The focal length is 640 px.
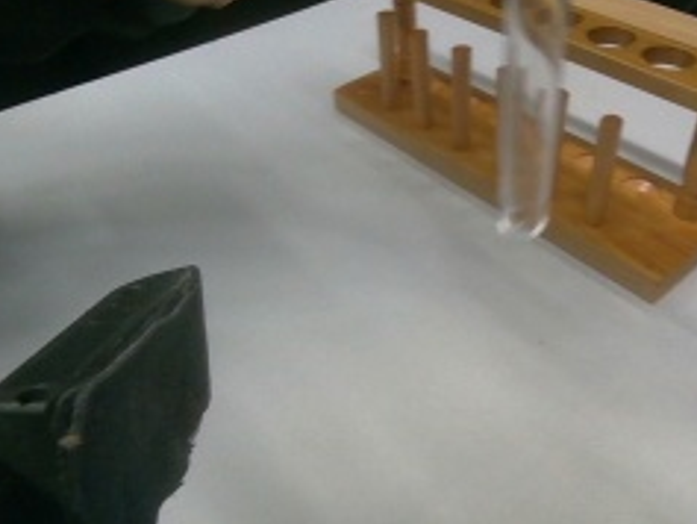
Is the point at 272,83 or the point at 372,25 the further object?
the point at 372,25

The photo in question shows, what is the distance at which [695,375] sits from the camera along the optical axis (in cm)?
24.7

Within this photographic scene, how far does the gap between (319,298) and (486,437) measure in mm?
104

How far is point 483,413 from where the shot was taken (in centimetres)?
24.6

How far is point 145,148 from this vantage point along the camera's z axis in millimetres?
412

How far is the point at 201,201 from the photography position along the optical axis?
0.368 m

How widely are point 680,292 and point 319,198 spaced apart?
0.629ft

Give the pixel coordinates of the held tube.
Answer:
(536, 92)

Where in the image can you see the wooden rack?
[610, 195]

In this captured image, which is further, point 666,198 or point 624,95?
point 624,95

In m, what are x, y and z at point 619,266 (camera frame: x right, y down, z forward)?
(0.124, 0.002, 0.281)

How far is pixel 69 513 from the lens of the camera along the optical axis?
0.221 ft

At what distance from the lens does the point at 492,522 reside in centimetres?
21.5

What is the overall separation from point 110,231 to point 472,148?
0.662 feet

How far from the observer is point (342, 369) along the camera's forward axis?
270 mm

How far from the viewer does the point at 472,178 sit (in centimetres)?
33.9

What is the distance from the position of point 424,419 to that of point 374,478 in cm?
3.1

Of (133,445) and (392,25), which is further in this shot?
(392,25)

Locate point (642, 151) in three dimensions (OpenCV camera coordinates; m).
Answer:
(0.173, -0.065, 0.362)
